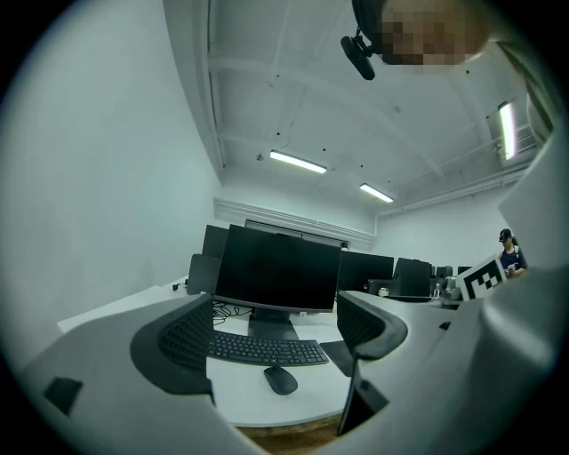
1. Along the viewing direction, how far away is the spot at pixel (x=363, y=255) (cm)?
Approximately 111.4 cm.
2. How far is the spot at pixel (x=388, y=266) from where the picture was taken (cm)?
Approximately 108.1 cm.
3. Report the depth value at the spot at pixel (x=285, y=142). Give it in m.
Approximately 2.721 m.
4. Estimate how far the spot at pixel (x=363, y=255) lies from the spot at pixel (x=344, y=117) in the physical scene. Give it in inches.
Approximately 94.8 in.
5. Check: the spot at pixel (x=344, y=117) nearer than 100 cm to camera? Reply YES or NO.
NO.
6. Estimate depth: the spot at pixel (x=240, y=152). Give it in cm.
Approximately 316.1 cm.
